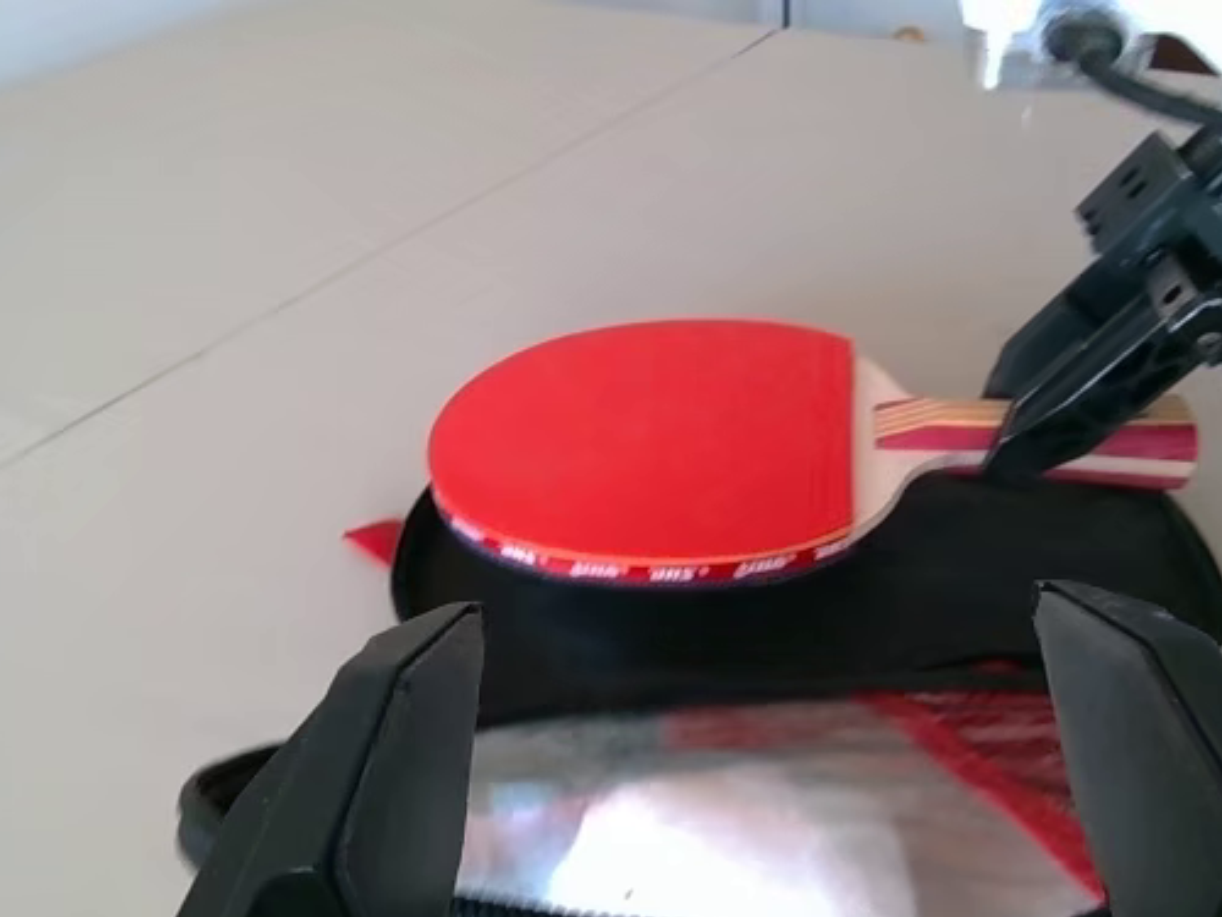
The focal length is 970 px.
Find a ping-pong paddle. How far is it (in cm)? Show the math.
Location: (648, 453)
Opposite edges: (428, 452), (986, 452)
Apparent size = 986 - 428 = 558 px
Actual size: about 18.4 cm
Depth = focal length * actual size / apparent size = 970 * 18.4 / 558 = 32.0 cm
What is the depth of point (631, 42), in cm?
75.3
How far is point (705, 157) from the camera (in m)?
0.592
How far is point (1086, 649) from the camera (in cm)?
10.7
